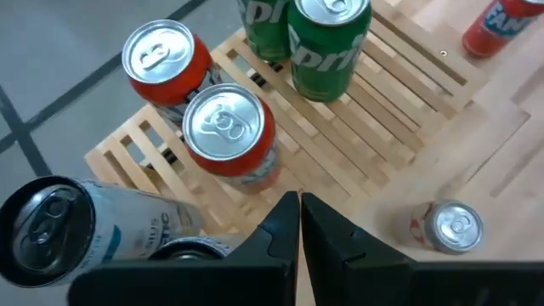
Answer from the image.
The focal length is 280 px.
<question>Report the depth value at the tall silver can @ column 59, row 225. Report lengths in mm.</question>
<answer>It's about 135 mm away.</answer>
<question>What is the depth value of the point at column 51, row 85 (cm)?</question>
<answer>157.8 cm or so.</answer>
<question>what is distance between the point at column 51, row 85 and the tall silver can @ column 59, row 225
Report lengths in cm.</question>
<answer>Somewhere around 191.9 cm.</answer>
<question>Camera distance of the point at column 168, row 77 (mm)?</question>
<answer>The camera is 191 mm from the point at column 168, row 77.</answer>
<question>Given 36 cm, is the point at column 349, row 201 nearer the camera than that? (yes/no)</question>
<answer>Yes.</answer>
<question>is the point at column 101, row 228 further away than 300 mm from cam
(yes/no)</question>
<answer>No.</answer>
